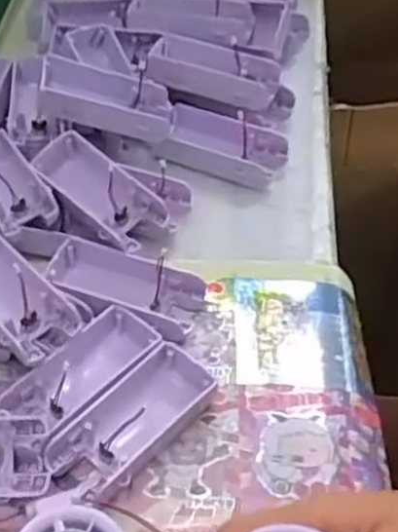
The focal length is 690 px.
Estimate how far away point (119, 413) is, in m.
0.407
